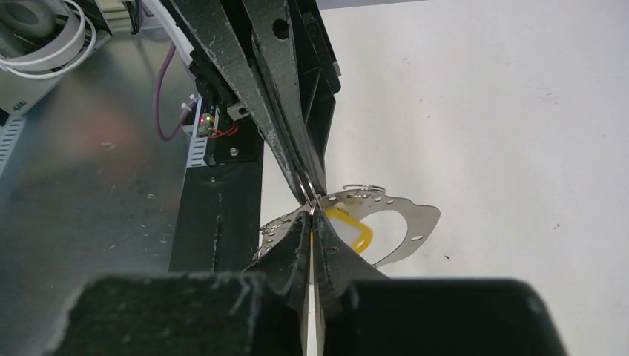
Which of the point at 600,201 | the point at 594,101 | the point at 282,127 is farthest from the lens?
the point at 594,101

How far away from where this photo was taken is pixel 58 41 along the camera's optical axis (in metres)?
0.590

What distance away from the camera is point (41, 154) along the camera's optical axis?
555mm

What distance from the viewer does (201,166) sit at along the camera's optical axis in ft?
1.689

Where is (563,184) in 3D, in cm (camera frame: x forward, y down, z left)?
(45.2, 0.5, -35.4)

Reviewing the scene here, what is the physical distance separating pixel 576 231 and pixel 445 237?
0.173m

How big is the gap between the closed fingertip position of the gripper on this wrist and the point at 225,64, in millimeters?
87

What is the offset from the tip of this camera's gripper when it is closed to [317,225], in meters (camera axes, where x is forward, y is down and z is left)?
(-0.027, -0.001, -0.002)

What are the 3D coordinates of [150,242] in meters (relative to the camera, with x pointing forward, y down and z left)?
(0.465, 0.090, 0.240)

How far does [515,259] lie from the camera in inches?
16.21

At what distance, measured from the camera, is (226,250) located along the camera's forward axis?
450mm

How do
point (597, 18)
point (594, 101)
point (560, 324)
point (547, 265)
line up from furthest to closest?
1. point (597, 18)
2. point (594, 101)
3. point (547, 265)
4. point (560, 324)

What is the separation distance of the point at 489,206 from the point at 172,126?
0.525 m

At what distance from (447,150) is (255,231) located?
31.5 centimetres

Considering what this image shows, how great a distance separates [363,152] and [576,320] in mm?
339

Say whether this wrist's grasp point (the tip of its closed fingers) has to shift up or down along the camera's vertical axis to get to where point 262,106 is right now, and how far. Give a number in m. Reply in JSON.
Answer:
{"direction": "up", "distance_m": 0.054}

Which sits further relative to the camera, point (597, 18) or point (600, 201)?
point (597, 18)

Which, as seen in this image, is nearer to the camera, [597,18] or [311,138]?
[311,138]

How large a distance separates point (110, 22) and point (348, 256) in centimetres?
79.9

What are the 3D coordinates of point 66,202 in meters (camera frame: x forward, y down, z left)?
(0.507, 0.035, 0.398)

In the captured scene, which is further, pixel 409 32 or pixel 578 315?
pixel 409 32

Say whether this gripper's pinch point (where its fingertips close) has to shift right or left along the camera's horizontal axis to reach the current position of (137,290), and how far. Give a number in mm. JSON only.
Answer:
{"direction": "left", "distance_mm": 17}

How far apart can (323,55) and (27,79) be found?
691mm

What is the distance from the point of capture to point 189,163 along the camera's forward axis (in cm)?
52.1

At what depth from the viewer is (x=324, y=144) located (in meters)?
0.185

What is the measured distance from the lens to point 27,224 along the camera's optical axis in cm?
49.6

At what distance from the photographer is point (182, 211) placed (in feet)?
1.583
